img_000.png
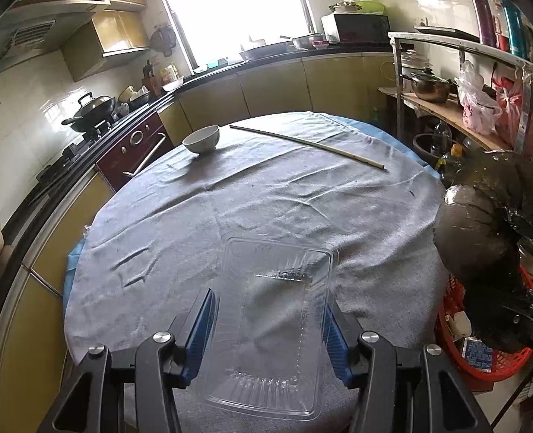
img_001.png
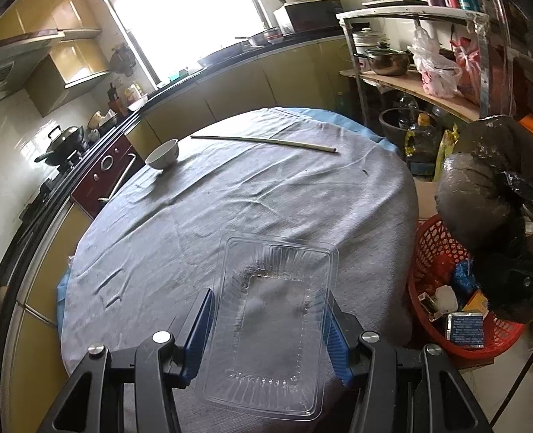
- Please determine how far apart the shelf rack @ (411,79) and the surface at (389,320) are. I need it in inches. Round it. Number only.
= 34
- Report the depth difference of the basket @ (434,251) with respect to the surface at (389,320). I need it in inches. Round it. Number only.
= 5
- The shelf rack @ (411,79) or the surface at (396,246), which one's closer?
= surface at (396,246)
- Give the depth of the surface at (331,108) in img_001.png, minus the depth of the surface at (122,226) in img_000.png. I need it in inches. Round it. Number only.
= 39
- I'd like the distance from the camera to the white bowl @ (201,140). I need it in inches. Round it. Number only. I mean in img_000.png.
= 23
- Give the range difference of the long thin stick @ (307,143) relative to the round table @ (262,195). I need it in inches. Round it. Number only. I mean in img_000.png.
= 4
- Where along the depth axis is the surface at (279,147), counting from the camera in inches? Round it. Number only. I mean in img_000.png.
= 21
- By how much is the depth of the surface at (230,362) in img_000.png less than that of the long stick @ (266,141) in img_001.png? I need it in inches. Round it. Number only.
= 15
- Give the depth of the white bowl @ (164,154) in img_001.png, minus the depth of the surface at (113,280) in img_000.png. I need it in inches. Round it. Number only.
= 9
